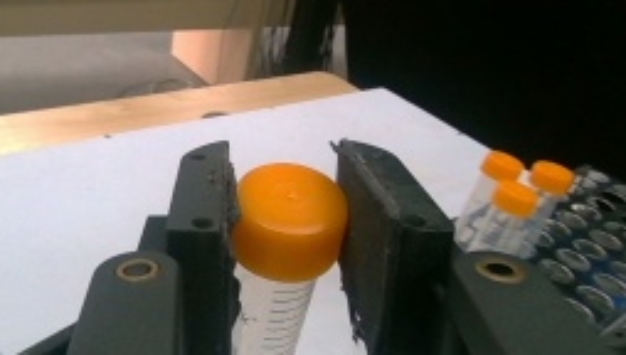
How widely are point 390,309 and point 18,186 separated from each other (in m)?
0.379

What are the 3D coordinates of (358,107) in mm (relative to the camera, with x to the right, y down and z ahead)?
(52, -85, 661)

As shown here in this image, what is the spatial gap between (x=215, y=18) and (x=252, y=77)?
271 mm

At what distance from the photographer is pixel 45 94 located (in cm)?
179.8

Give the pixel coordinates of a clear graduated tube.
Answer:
(264,353)

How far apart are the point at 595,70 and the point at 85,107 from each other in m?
0.986

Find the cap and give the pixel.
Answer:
[289, 208]

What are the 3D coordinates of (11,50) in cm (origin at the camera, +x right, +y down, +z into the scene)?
(-124.6, -52.8, 203.9)

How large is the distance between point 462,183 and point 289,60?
47.78 inches

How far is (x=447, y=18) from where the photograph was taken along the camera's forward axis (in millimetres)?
1365

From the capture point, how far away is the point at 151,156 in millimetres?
459

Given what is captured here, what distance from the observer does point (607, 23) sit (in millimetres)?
1096

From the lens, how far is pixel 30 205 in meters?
0.364

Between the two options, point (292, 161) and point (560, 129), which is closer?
point (292, 161)

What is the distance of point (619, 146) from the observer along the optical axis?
1119mm

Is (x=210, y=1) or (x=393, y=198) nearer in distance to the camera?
(x=393, y=198)

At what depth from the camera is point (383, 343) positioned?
0.281 feet

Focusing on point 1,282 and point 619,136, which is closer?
point 1,282

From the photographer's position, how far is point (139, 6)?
1.591 m
